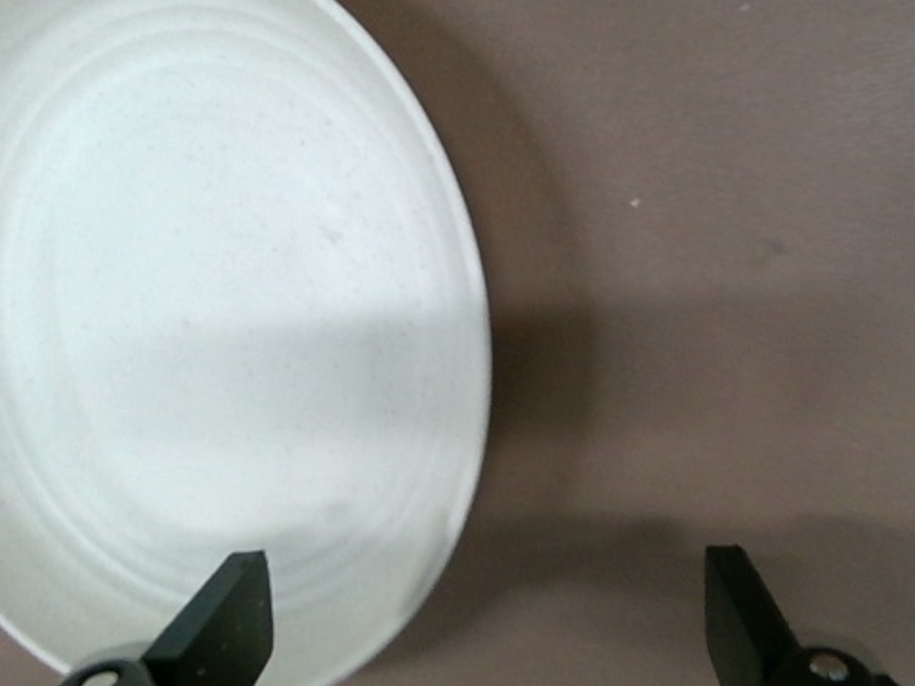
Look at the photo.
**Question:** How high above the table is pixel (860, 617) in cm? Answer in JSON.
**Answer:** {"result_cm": 0}

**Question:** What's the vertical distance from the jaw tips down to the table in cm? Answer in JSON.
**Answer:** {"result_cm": 2}

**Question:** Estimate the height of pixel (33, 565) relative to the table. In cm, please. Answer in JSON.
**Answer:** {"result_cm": 2}

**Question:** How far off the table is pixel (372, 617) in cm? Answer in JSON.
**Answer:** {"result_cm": 2}

